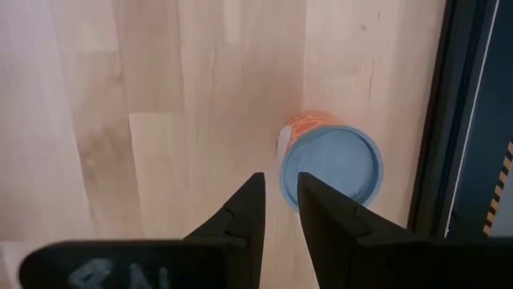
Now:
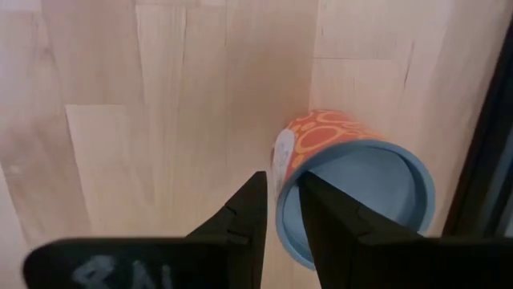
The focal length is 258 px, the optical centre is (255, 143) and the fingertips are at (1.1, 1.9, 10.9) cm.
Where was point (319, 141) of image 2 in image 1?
[305, 129]
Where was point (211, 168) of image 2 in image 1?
[231, 159]
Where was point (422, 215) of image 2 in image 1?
[373, 186]
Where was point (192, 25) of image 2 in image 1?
[219, 57]
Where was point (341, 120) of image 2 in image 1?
[323, 116]
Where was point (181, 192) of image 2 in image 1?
[209, 177]
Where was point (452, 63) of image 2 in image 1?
[402, 77]
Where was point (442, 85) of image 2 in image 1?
[396, 92]
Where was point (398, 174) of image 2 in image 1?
[359, 151]
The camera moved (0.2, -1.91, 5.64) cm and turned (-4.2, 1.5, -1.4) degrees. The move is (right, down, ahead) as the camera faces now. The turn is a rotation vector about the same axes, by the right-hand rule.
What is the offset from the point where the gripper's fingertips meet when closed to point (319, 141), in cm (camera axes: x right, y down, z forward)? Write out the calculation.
Match in image 1: (305, 129)
Lens distortion: small
With the camera's turn undone = (305, 129) rotated by (4.2, -1.5, 1.4) degrees = (299, 111)
Parallax in y = 111 - 141 = -30 px
Pixels from centre = 111 - 143 = -32 px
Depth = (focal length × move down - pixels from centre × move ahead) / parallax = (258 × (-1.91) - (-32) × 5.64) / (-30) = (-492.78 - (-180.48)) / (-30) = -312.3 / (-30) = 10.4 cm
Right of the camera = (x - centre x) × depth / focal length = (319 - 255) × 10.4 / 258 = 2.6 cm
Down from the camera = (y - centre y) × depth / focal length = (141 - 143) × 10.4 / 258 = -0.1 cm
Offset = (right, down, depth) - fingertips = (2.6, -0.1, 10.4) - (1.1, 1.9, 10.9) = (1.5, -2.0, -0.5) cm
Would closing now pinch that exact spot? no
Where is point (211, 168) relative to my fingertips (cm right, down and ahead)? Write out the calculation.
Match in image 1: (231, 159)
Lens distortion: small
With the camera's turn undone = (231, 159) rotated by (4.2, -1.5, 1.4) degrees = (224, 139)
Parallax in y = 139 - 168 = -29 px
Pixels from centre = 139 - 143 = -4 px
Depth = (focal length × move down - pixels from centre × move ahead) / parallax = (258 × (-1.91) - (-4) × 5.64) / (-29) = (-492.78 - (-22.56)) / (-29) = -470.22 / (-29) = 16.2 cm
Right of the camera = (x - centre x) × depth / focal length = (211 - 255) × 16.2 / 258 = -2.8 cm
Down from the camera = (y - centre y) × depth / focal length = (168 - 143) × 16.2 / 258 = 1.6 cm
Offset = (right, down, depth) - fingertips = (-2.8, 1.6, 16.2) - (1.1, 1.9, 10.9) = (-3.9, -0.3, 5.3) cm
Would closing now pinch that exact spot? no
